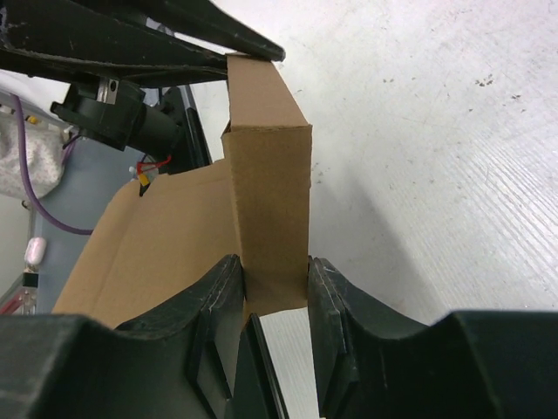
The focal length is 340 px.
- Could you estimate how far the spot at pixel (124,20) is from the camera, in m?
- approximately 0.134 m
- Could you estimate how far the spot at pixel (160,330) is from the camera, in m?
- approximately 0.068 m
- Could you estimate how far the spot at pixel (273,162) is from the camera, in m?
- approximately 0.104 m
